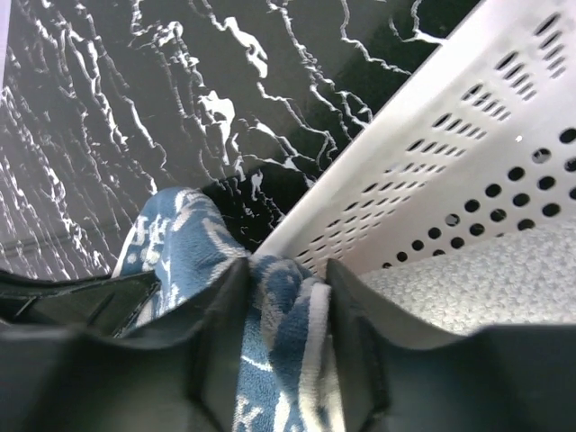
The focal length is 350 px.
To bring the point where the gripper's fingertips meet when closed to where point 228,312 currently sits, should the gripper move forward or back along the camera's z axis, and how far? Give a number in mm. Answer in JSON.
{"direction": "back", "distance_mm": 55}

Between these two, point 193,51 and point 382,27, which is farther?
point 193,51

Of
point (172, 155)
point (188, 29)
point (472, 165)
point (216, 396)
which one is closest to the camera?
point (216, 396)

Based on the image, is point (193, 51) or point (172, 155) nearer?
point (193, 51)

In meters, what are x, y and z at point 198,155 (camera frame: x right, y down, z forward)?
(-0.078, -0.054, 0.295)

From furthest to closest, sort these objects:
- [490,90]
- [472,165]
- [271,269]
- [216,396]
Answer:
[472,165]
[271,269]
[490,90]
[216,396]

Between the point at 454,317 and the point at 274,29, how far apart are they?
19.5 cm

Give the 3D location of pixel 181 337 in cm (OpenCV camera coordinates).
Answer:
(-2.1, 2.3, 6.8)

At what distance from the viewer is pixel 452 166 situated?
16.7 cm

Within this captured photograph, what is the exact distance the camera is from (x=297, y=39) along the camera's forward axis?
21.4 centimetres

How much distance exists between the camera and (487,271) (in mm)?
133

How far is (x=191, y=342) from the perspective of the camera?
0.06m

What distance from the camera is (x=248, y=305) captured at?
13.6 centimetres

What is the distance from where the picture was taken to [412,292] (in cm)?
15.3

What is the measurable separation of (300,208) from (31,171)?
0.58 meters

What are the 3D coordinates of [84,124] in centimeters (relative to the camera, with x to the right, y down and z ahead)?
(-24.0, -11.0, 40.4)

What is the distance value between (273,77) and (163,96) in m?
0.12

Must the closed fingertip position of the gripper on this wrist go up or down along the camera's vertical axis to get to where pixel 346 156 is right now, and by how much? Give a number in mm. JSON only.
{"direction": "up", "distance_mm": 40}

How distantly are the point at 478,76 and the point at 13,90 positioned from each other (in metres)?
0.63

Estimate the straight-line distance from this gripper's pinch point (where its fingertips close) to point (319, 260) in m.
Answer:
0.05

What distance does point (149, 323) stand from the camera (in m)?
0.08

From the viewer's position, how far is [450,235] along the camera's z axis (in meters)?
0.18

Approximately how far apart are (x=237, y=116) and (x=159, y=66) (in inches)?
3.91

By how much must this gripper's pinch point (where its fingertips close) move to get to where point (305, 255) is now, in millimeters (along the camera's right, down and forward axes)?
(8, -2, 21)

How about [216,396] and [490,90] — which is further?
[490,90]

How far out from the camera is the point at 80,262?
1.664 feet

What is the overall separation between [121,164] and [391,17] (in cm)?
30.8
